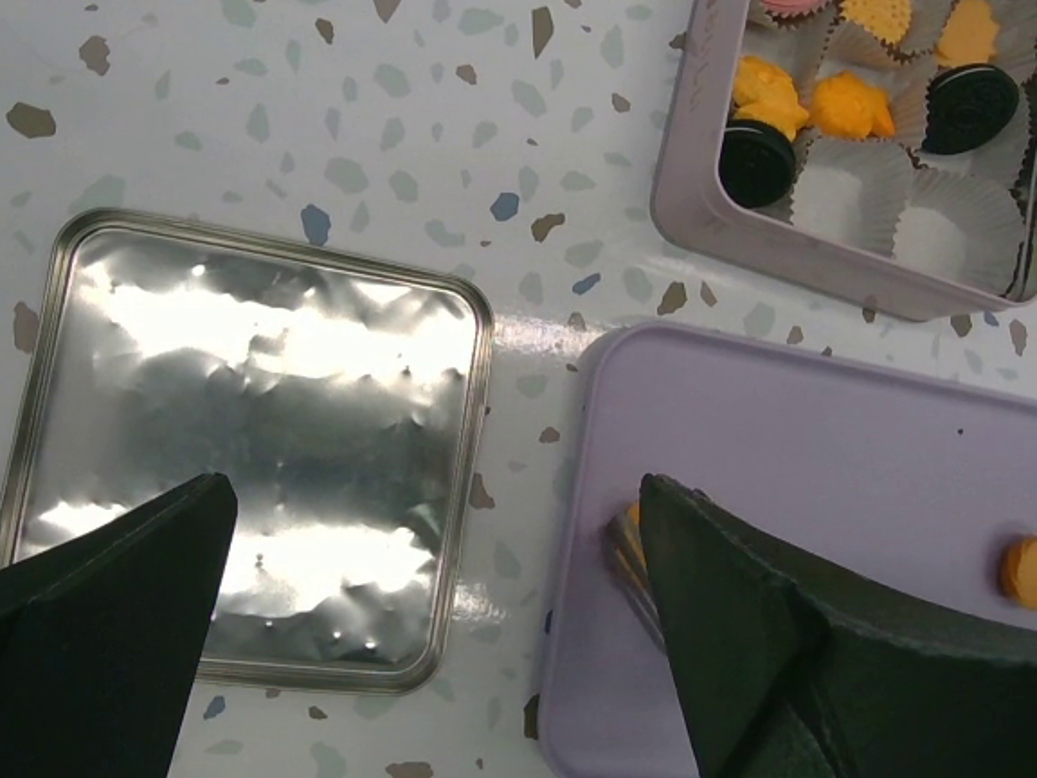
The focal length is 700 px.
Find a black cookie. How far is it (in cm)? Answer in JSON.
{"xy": [974, 99], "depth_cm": 35.1}
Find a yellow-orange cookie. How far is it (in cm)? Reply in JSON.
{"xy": [879, 4], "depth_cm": 36.3}
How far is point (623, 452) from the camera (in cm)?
33.8
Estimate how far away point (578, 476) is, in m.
0.33
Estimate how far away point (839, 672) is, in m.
0.07
